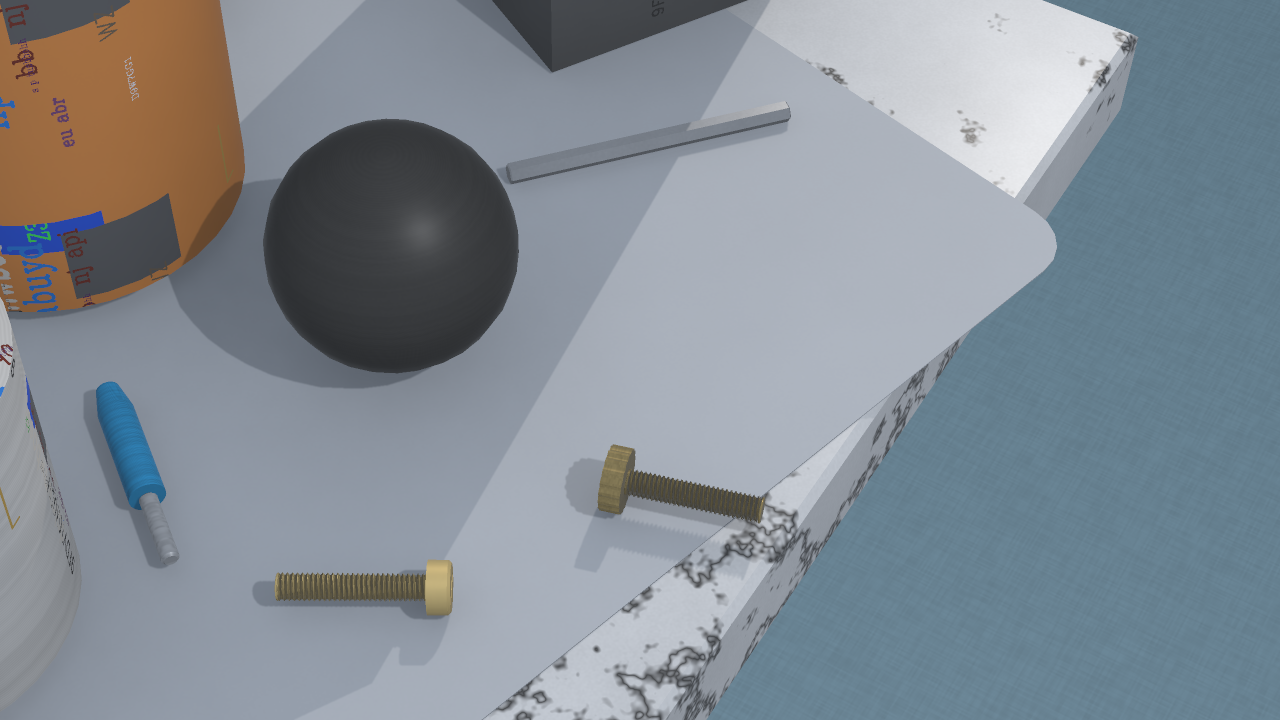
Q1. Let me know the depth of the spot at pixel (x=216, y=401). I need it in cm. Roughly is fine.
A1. 48

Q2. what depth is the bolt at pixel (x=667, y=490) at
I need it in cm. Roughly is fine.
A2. 46

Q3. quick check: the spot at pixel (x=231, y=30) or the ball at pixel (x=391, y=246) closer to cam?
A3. ball at pixel (x=391, y=246)

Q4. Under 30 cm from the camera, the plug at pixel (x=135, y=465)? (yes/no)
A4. no

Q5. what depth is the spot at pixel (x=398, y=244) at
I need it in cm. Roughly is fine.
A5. 45

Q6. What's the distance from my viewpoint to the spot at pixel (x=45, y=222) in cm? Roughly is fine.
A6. 47

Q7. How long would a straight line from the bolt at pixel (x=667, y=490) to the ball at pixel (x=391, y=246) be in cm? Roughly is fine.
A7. 8

